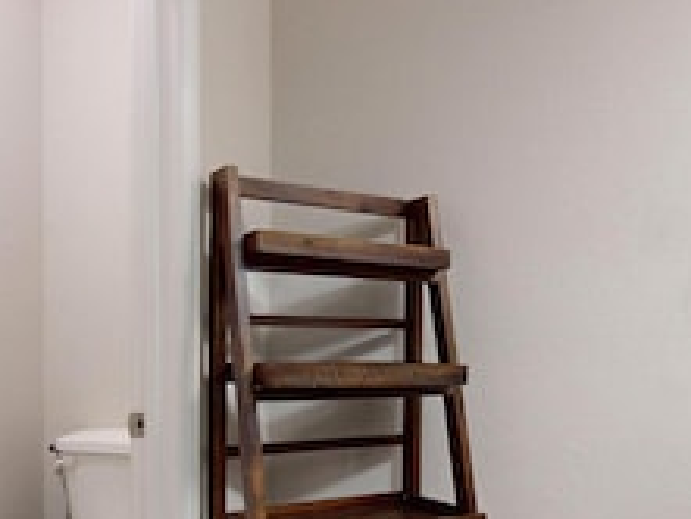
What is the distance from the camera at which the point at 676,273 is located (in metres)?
1.78

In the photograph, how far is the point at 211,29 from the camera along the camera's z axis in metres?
1.75

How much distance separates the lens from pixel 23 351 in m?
2.45

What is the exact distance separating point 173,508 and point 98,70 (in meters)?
1.67

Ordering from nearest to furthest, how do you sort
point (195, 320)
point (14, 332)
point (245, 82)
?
point (195, 320)
point (245, 82)
point (14, 332)

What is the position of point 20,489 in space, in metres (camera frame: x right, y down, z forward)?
(-1.09, 0.78, 2.38)

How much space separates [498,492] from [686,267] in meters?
0.71

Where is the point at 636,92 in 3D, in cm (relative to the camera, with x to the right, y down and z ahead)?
(70, -39, 186)

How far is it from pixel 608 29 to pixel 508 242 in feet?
1.85

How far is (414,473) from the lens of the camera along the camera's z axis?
70.4 inches

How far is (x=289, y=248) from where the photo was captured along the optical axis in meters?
1.54

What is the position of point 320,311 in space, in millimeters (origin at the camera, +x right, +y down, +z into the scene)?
(-69, 149, 1955)

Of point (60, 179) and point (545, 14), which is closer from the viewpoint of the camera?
point (545, 14)

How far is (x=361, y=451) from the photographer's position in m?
1.90

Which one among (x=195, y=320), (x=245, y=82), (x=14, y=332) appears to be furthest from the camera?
(x=14, y=332)

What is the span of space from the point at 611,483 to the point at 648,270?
0.53 meters

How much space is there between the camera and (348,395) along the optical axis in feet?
5.31

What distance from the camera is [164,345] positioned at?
154 centimetres

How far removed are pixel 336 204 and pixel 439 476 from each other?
75cm

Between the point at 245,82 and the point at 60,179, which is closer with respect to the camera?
the point at 245,82

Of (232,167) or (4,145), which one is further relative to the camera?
(4,145)

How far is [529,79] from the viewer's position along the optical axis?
1.93 m

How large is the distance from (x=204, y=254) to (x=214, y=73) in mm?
419
